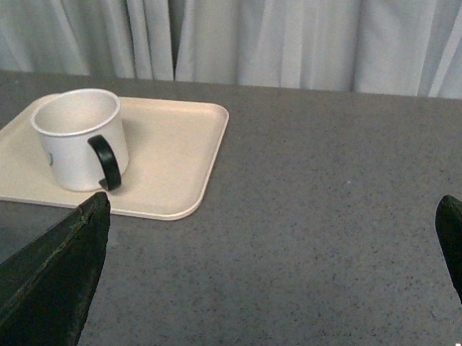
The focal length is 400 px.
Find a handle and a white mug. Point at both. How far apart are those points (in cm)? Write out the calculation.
Handle: pixel (112, 181), depth ≈ 40.7 cm
White mug: pixel (98, 165), depth ≈ 41.4 cm
Gap across the image ≈ 2.4 cm
Depth gap = 41.4 - 40.7 = 0.7 cm
Total distance = √(gap across the image² + depth gap²) = √(2.4² + 0.7²) = 2.5 cm
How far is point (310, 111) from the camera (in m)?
0.578
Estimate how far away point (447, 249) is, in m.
0.094
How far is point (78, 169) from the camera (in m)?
0.413
